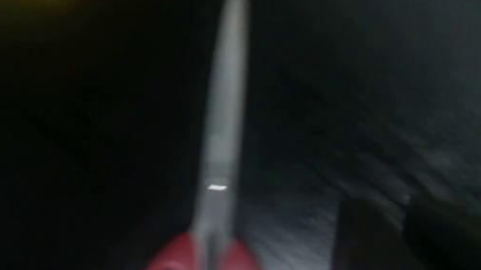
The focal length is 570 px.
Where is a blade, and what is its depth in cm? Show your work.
Pixel: (216, 200)
Edge pixels: (207, 109), (242, 113)
Span in pixels = sqrt((242 - 207)^2 + (113 - 109)^2) = 35 px
Physical span: about 1.6 cm
Distance from the camera = focal length * physical span / span in pixels = 570 * 1.6 / 35 = 26.1 cm
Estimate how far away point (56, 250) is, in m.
0.262
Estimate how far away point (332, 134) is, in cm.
25.5
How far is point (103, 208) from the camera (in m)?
0.260
